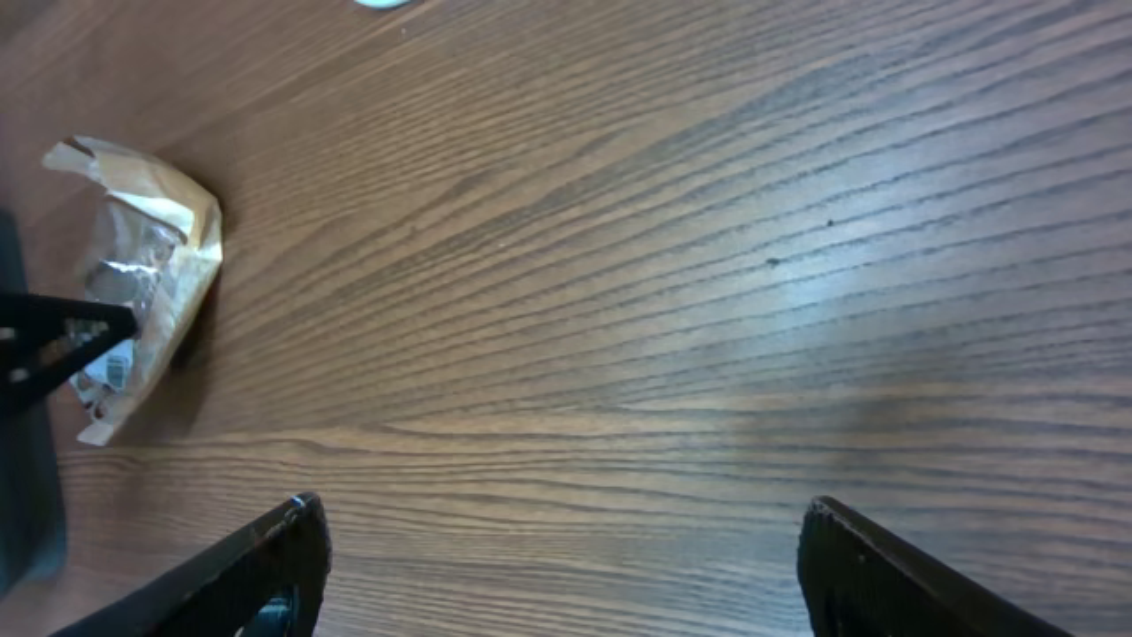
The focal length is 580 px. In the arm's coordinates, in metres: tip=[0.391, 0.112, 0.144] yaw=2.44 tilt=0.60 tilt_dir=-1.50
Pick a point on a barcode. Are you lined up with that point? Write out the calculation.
Barcode: at (115, 363)
Spot straight below the gripper: (724, 401)
Offset right in the picture ≈ -0.357 m
Offset up in the picture ≈ 0.002 m
Picture right, in the arm's axes = (cos(yaw), sin(yaw)) = (cos(2.44), sin(2.44)) = (-0.764, 0.645)
Picture up, in the arm's axes = (-sin(yaw), cos(yaw)) = (-0.645, -0.764)
Move = offset right × picture right + offset up × picture up = -0.357 × (-0.764, 0.645) + 0.002 × (-0.645, -0.764) = (0.271, -0.232) m
Target = tip + move = (0.391, 0.112) + (0.271, -0.232) = (0.662, -0.120) m
Distance to move = √(0.271² + (-0.232)²) = 0.357 m
Lined up (within 0.02 m)? 0.357 ≥ 0.02, so no
